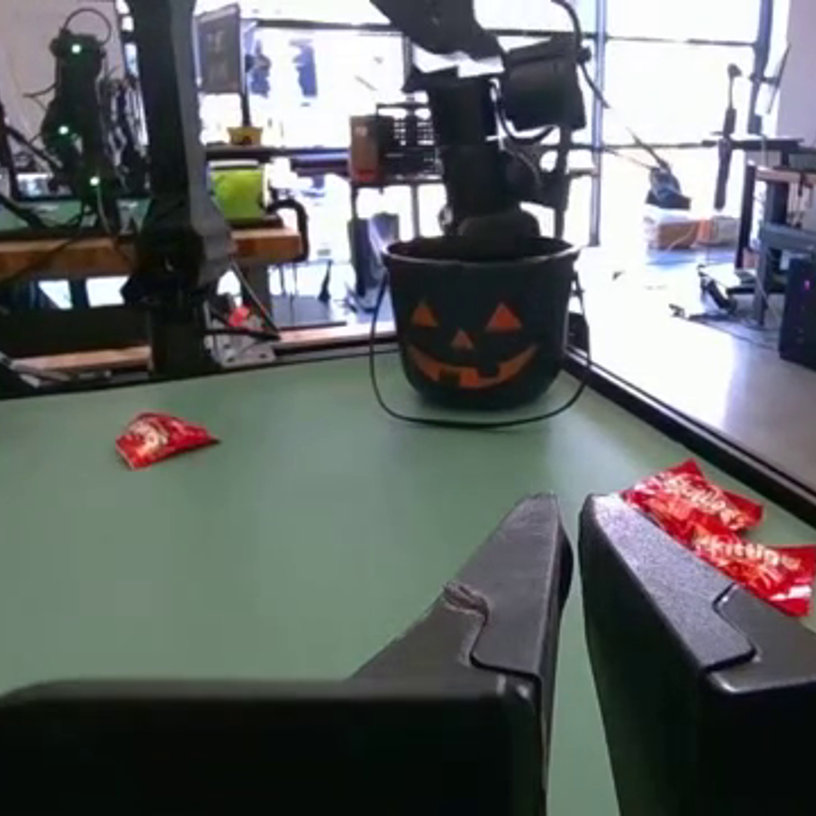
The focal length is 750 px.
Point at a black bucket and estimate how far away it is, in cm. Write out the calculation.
Position in the image: (481, 293)
Endpoints: (395, 324), (565, 324)
Size in pixels = 565 - 395 = 170 px
Actual size ≈ 13.7 cm
Distance = focal length * actual size / size in pixels = 750 * 13.7 / 170 = 60.4 cm
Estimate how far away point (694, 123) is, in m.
4.248
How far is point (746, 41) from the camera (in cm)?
411.3
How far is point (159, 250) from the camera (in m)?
0.652
